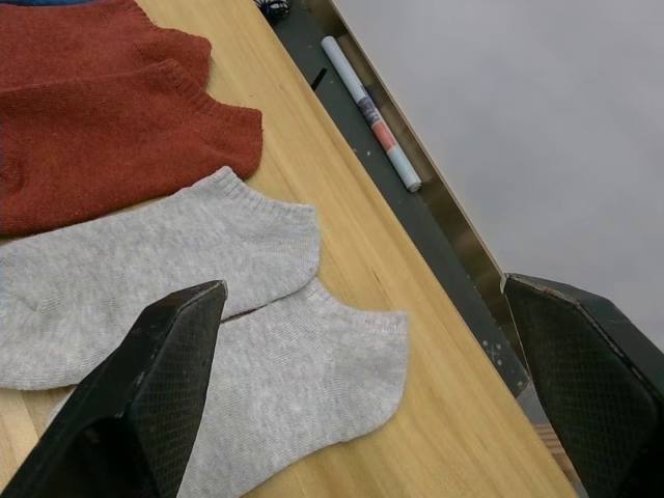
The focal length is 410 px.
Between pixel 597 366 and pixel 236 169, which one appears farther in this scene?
pixel 236 169

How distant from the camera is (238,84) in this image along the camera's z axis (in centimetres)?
30.8

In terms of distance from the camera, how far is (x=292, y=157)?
0.951 feet

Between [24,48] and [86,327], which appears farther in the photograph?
[24,48]

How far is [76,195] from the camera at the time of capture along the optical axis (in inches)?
8.65

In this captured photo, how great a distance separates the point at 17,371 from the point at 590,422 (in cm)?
20.0

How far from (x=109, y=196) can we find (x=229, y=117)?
100 mm

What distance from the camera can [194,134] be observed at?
271mm

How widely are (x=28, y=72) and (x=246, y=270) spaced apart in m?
0.179

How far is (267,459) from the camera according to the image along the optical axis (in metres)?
0.181

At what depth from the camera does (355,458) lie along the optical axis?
0.200 meters

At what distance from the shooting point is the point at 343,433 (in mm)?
201

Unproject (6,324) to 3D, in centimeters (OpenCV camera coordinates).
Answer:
(-13.9, 3.3, 16.9)

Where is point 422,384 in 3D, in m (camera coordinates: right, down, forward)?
(0.051, 0.079, 0.231)

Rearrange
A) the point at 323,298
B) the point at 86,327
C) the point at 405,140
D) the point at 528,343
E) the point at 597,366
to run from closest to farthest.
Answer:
the point at 597,366 → the point at 528,343 → the point at 86,327 → the point at 323,298 → the point at 405,140

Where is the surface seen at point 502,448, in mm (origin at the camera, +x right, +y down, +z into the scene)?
(95, 114, 226)

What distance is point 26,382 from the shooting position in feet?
0.538

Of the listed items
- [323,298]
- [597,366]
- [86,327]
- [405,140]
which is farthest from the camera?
[405,140]

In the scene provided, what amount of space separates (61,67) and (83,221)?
109 millimetres

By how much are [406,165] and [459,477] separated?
1.017m

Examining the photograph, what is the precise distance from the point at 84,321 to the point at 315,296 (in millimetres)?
119

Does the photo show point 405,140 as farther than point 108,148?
Yes

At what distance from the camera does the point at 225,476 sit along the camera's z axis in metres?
0.170
